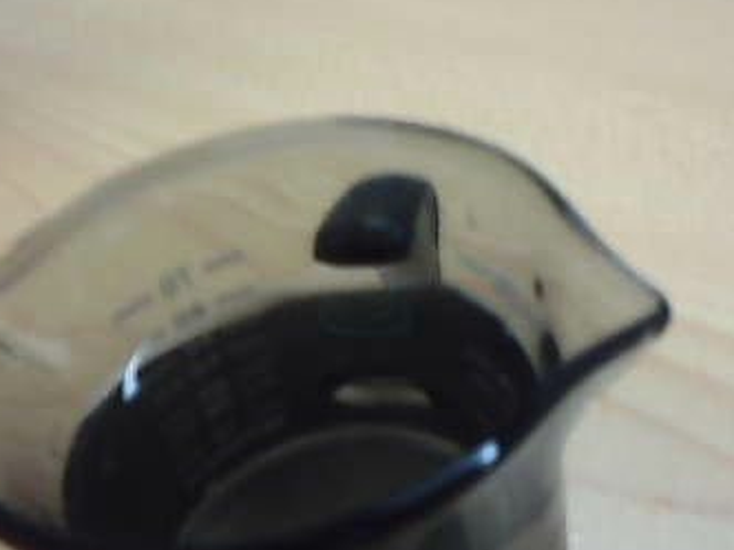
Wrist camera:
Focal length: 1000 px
### What's the z-distance of the spot at pixel (47, 155) from the camera? In centimetres, please.
24.4 cm

### Has the spot at pixel (182, 85) got more than 62 cm of space between it and the camera?
no

### Please tell me whether the spot at pixel (726, 321) or the spot at pixel (87, 127) is farther from the camera.
the spot at pixel (87, 127)

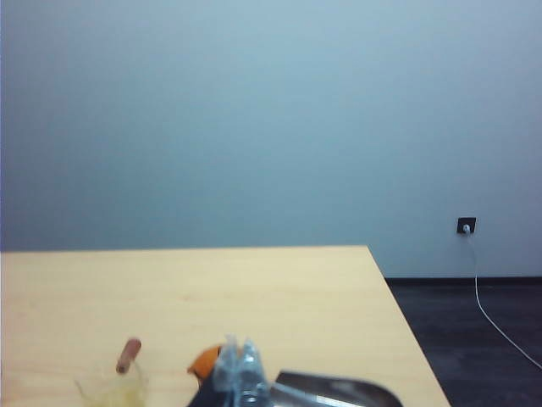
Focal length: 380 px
### What's the z-distance of the spot at pixel (444, 366) from the camera? In centimetres, please.
156.7 cm

### Has the spot at pixel (365, 118) got more than 90 cm of space between it and the camera?
yes

### Please tell me whether the spot at pixel (475, 47) or the spot at pixel (312, 285) is farther from the camera.
the spot at pixel (475, 47)

